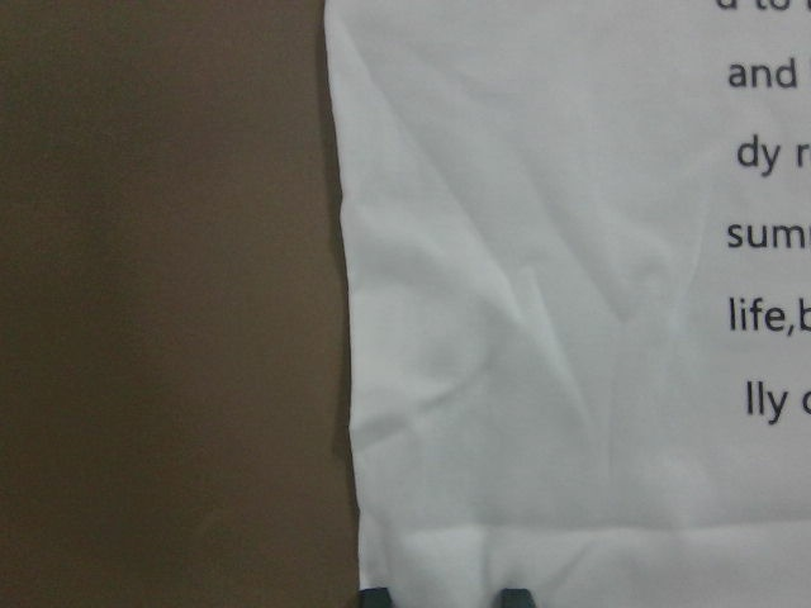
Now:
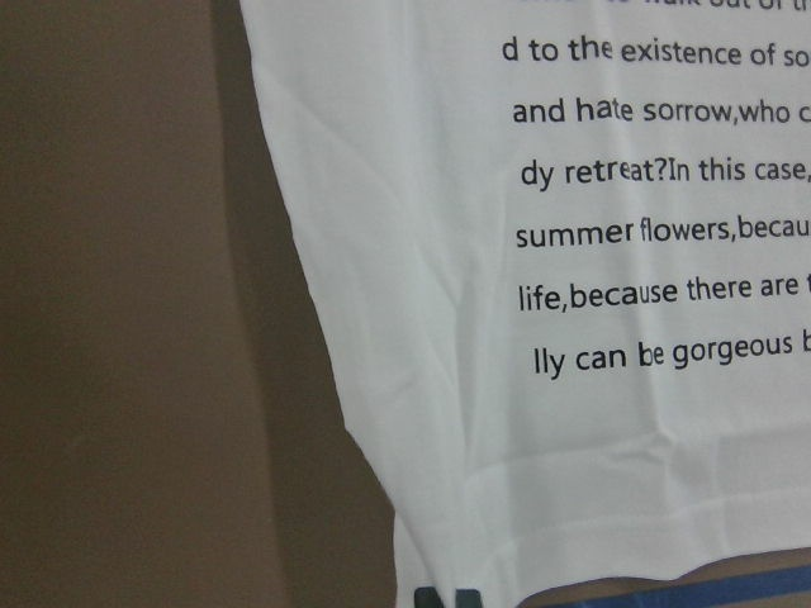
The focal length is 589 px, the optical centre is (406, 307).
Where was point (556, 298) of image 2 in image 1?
[780, 316]
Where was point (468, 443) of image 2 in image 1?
[664, 505]
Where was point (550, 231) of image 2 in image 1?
[775, 229]
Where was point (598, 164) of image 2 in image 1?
out of view
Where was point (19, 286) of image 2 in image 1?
[118, 282]
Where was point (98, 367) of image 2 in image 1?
[205, 384]
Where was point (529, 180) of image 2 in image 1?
[747, 162]
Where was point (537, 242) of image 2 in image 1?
[758, 243]
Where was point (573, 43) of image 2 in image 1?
out of view
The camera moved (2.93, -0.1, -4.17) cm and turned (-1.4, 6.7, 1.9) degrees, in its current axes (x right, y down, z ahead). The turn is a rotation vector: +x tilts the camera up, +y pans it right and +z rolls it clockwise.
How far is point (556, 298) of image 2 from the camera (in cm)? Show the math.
In image 1: (780, 316)
Lens distortion: small
Without the rotation = (780, 316) rotated by (1.4, -6.7, -1.9) degrees = (690, 291)
Parallax in x = 690 − 556 = 134 px
Pixels from centre = 690 − 406 = 284 px
Depth = (focal length × move right − pixels from centre × move ahead) ÷ parallax = (589 × 2.93 − 284 × (-4.17)) ÷ 134 = (1725.77 − (-1184.28)) ÷ 134 = 2910.05 ÷ 134 = 21.7 cm
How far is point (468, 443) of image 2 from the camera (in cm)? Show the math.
In image 1: (664, 505)
Lens distortion: small
Without the rotation = (664, 505) rotated by (1.4, -6.7, -1.9) degrees = (590, 474)
Parallax in x = 590 − 468 = 122 px
Pixels from centre = 590 − 406 = 184 px
Depth = (focal length × move right − pixels from centre × move ahead) ÷ parallax = (589 × 2.93 − 184 × (-4.17)) ÷ 122 = (1725.77 − (-767.28)) ÷ 122 = 2493.05 ÷ 122 = 20.4 cm
